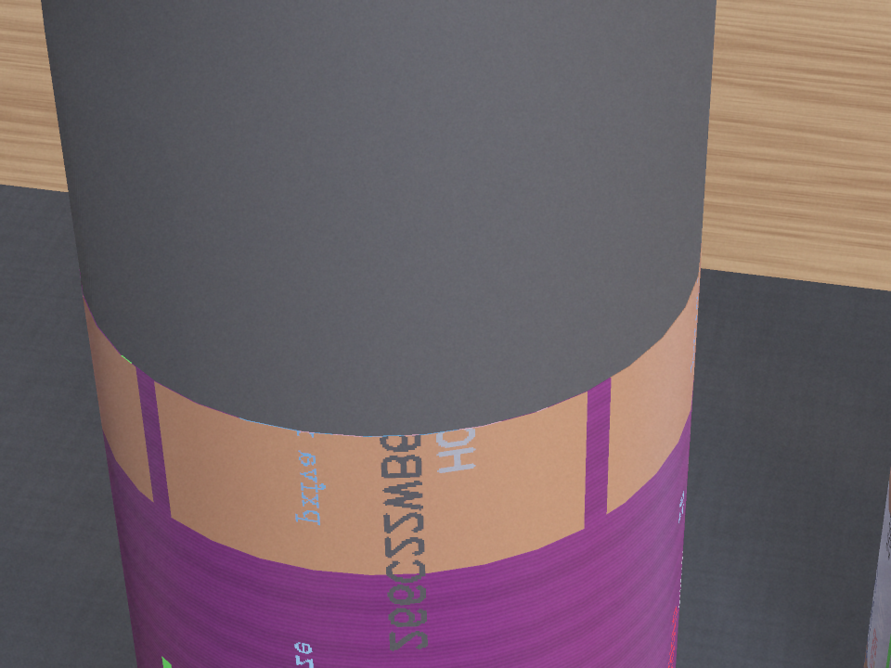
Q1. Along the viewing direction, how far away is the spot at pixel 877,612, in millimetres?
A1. 373 mm

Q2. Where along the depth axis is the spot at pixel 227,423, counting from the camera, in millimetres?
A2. 244 mm

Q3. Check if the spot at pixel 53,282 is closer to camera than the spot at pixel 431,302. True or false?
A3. False

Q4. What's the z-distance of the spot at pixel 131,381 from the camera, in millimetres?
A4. 253 mm

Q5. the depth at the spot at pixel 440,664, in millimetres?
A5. 261 mm

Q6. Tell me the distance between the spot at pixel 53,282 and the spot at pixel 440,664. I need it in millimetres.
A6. 282 mm

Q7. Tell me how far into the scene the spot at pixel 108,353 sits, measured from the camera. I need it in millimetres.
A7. 256 mm

